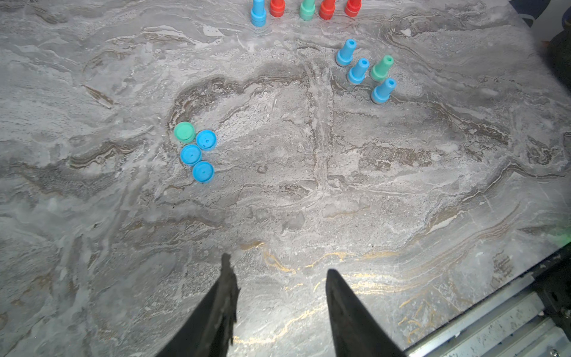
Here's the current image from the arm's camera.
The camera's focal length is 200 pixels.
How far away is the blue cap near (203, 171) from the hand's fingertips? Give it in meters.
Approx. 0.194 m.
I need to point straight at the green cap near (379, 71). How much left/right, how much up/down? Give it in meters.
Right: 0.157 m, up: 0.073 m.
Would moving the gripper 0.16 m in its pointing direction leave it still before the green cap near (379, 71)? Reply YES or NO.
YES.
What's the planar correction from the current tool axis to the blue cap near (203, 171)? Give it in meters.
Left: 0.099 m, down: 0.031 m.
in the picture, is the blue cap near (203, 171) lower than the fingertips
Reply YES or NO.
NO.
